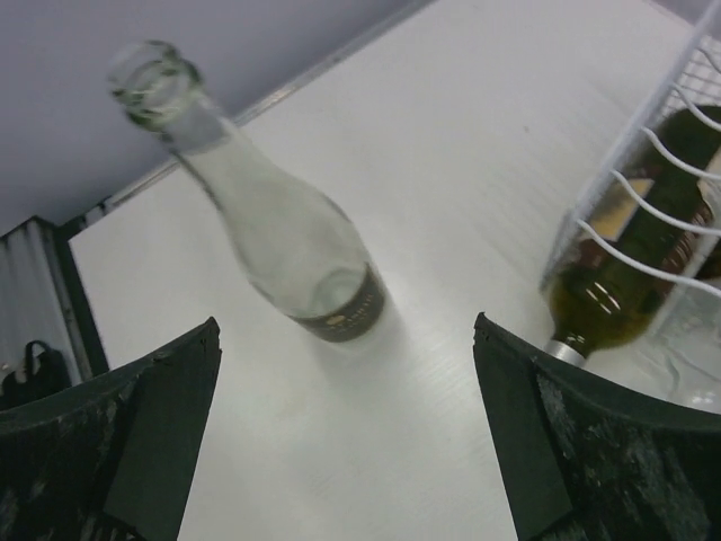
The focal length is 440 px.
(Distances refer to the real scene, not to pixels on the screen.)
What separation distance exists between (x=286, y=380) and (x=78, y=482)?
34.9cm

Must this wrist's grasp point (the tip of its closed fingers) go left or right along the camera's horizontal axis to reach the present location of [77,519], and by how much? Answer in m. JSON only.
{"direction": "left", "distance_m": 0.043}

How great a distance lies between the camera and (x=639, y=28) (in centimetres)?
46.7

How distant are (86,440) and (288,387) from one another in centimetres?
34.5

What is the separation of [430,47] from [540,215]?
0.253 metres

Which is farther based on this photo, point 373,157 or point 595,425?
point 373,157

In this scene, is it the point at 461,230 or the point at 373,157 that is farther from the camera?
the point at 373,157

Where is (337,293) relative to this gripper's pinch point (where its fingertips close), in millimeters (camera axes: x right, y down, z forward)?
(-12, -6, 153)

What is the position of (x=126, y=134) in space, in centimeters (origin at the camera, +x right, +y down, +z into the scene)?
(-29.1, -17.0, 53.9)

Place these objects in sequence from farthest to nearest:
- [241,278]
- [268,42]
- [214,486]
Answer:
[268,42] → [241,278] → [214,486]

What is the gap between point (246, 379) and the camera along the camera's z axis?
425 millimetres

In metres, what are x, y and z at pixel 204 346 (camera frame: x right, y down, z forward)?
(-0.048, 0.022, 0.134)

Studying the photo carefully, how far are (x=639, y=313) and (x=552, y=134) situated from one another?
0.218 m

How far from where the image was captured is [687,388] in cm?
33.9

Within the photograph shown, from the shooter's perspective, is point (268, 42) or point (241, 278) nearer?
point (241, 278)

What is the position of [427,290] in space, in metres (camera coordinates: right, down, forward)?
(0.060, 0.016, 0.416)

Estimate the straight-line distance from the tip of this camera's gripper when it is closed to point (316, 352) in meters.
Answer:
0.279

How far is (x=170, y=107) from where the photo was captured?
0.161 metres

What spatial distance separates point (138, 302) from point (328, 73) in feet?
1.153

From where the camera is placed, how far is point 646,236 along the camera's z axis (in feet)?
1.003

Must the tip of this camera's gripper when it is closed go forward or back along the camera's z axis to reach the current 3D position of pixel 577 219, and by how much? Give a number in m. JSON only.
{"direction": "forward", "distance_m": 0.130}

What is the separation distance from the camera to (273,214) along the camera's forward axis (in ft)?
0.776

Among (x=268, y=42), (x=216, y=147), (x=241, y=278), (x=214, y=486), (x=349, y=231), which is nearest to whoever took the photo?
(x=216, y=147)

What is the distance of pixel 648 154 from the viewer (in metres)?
0.336

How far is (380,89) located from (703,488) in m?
0.521

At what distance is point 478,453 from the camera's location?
1.174ft

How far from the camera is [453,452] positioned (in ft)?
1.189
